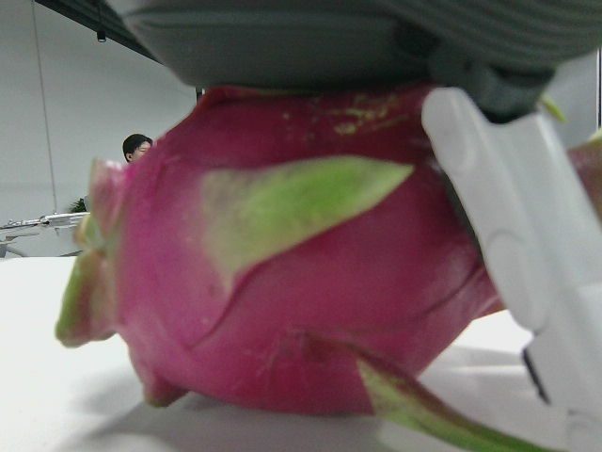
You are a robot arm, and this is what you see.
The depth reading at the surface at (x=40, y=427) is 0.14 metres.
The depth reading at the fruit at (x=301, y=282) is 0.10 metres.
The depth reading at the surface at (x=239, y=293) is 0.10 metres.
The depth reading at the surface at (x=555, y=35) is 0.06 metres.
